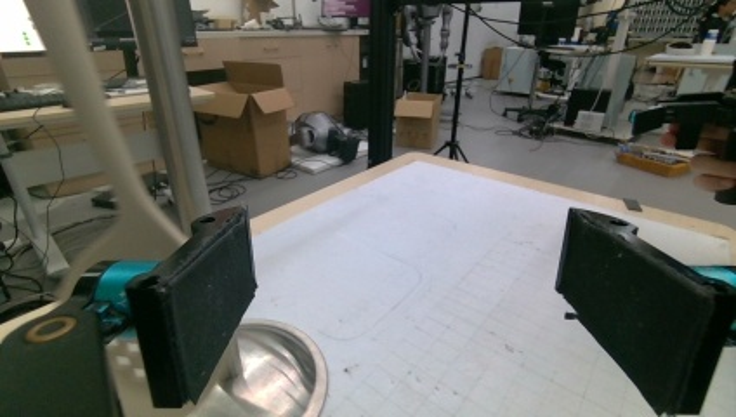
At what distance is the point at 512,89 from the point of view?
4490 millimetres

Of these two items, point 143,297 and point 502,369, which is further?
point 502,369

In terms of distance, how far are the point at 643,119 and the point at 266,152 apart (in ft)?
7.097

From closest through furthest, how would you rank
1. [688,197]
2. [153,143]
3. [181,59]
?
[181,59], [153,143], [688,197]

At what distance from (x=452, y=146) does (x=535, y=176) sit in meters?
0.885

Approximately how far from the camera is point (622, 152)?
271.0cm

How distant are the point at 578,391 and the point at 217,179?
7.689ft

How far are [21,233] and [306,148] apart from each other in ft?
5.182

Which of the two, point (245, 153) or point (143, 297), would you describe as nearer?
point (143, 297)

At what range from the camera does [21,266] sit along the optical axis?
1484 mm

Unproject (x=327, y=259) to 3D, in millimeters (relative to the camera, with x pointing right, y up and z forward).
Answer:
(-50, -62, 458)

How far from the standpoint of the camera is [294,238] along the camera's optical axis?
0.503 metres

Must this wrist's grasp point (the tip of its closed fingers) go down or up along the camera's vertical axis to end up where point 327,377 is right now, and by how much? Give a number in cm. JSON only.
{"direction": "down", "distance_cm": 12.9}

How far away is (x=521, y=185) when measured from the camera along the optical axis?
67.8 cm

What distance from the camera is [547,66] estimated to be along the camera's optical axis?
4060 millimetres

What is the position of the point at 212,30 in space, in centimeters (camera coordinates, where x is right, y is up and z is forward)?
(-103.1, 117.9, 248.1)

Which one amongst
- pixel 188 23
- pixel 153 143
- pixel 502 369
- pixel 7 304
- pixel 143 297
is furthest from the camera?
pixel 153 143

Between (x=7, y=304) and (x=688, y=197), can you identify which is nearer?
(x=7, y=304)

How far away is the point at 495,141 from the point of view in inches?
123.48

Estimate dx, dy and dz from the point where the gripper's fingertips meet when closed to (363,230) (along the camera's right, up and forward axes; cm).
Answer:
(-1.6, -2.3, 40.9)

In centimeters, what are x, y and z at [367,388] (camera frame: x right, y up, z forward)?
(-0.1, -14.2, 29.7)

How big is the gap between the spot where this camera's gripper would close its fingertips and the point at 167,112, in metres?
0.150

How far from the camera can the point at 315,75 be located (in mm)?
3172

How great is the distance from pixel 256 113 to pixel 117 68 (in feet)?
2.319

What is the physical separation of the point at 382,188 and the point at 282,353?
0.385 metres

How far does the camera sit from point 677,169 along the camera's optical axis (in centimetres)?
244.3

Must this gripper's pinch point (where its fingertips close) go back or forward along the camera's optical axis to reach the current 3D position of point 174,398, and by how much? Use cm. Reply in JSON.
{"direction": "back", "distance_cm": 5.4}
